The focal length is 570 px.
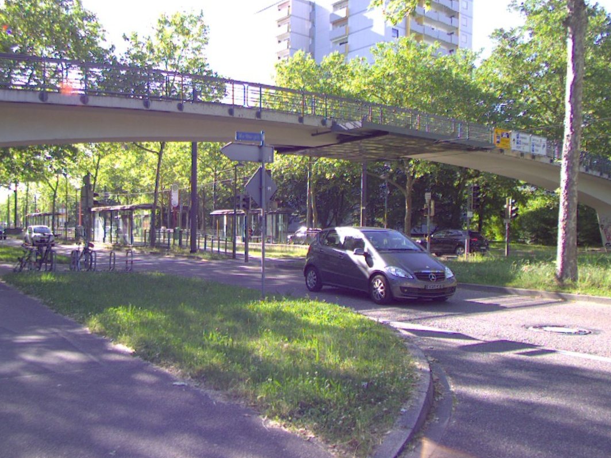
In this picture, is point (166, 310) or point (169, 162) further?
point (169, 162)

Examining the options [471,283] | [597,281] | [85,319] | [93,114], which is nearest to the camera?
[85,319]

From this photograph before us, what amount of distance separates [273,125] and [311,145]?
4.38 meters

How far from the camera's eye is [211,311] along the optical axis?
28.7ft

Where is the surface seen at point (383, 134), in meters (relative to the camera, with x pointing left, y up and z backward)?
(-3.01, 3.66, -23.88)

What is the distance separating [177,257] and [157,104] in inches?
437

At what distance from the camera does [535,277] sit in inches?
595

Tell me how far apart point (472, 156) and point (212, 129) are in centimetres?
1697

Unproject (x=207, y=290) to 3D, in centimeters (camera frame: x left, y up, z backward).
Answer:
(203, -123, -1171)

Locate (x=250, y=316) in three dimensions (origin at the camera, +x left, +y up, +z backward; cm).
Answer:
(82, -124, -844)

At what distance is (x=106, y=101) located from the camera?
1651cm

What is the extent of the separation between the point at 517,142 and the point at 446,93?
12427 mm

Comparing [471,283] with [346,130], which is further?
[346,130]

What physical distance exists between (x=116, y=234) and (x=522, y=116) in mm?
30170

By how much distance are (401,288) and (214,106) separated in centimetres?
1022

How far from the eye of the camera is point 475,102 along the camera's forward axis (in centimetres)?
4573

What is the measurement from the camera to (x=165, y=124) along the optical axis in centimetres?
1930

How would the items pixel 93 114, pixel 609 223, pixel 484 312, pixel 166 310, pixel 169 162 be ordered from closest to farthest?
pixel 166 310
pixel 484 312
pixel 93 114
pixel 609 223
pixel 169 162

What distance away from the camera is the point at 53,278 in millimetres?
12141

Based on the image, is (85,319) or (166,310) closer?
(85,319)

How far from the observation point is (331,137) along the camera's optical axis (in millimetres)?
24955

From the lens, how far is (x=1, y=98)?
46.8 ft

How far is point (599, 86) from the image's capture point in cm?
4713
